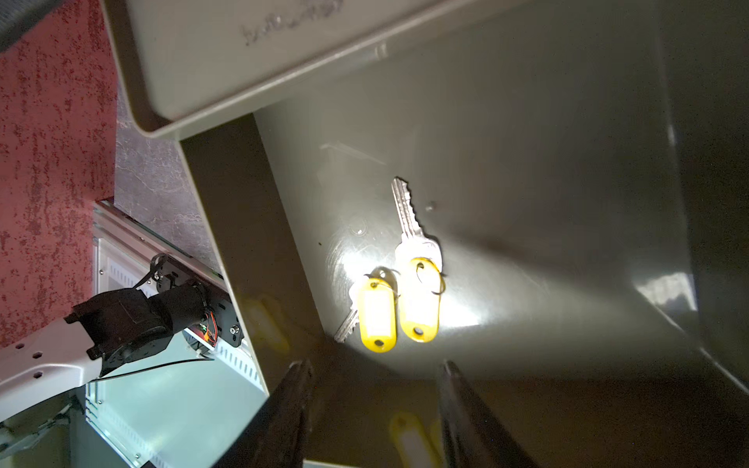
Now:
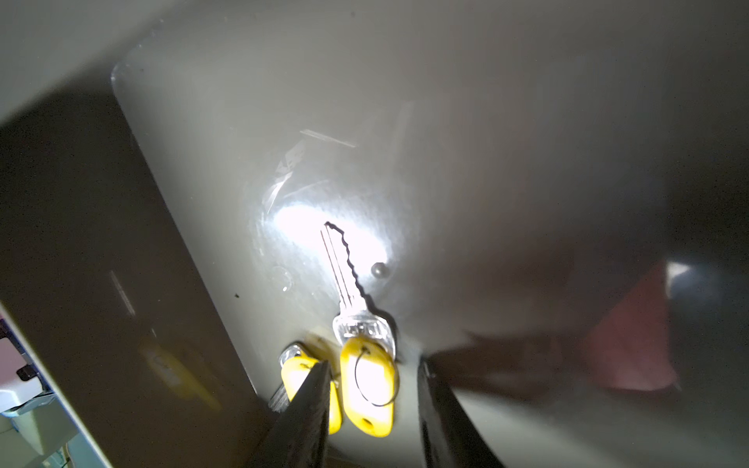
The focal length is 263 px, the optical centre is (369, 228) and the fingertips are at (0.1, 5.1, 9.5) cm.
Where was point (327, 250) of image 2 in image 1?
[395, 196]
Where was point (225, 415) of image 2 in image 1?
[295, 354]
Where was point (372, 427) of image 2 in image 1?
[421, 335]
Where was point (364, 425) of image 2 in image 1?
[414, 335]
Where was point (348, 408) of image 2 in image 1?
[403, 321]
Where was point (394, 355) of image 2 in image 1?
[441, 269]
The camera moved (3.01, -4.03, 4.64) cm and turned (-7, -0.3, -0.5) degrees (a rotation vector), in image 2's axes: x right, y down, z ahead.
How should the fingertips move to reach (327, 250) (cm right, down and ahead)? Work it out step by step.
Match in image 1: (395, 196)
Lens distortion: small
With the camera's turn undone = (395, 196) rotated by (7, 0.3, 0.5) degrees = (397, 163)
Disparity in y = 163 − 250 = -87 px
Pixels from centre = 163 − 228 = -65 px
Depth = (focal length × move down − pixels from centre × move ahead) / disparity = (263 × (-4.03) − (-65) × 4.64) / (-87) = (-1059.89 − (-301.6)) / (-87) = -758.29 / (-87) = 8.7 cm
Right of the camera = (x − centre x) × depth / focal length = (327 − 369) × 8.7 / 263 = -1.4 cm
Down from the camera = (y − centre y) × depth / focal length = (250 − 228) × 8.7 / 263 = 0.7 cm
Offset = (right, down, depth) − fingertips = (-1.4, 0.7, 8.7) − (0.1, 5.1, 9.5) = (-1.5, -4.4, -0.8) cm
If I closed now, would that point be between the fingertips? no
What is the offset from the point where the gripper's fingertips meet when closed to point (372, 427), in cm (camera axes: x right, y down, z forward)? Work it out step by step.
Match in image 1: (421, 335)
Lens distortion: small
With the camera's turn undone = (421, 335) rotated by (7, 0.3, 0.5) degrees = (420, 300)
Disparity in y = 300 − 427 = -127 px
Pixels from centre = 300 − 228 = 72 px
Depth = (focal length × move down − pixels from centre × move ahead) / disparity = (263 × (-4.03) − 72 × 4.64) / (-127) = (-1059.89 − 334.08) / (-127) = -1393.97 / (-127) = 11.0 cm
Right of the camera ≈ 0.1 cm
Down from the camera ≈ 7.8 cm
Offset = (right, down, depth) − fingertips = (0.1, 7.8, 11.0) − (0.1, 5.1, 9.5) = (0.0, 2.7, 1.5) cm
If I closed now, would that point be between the fingertips? no
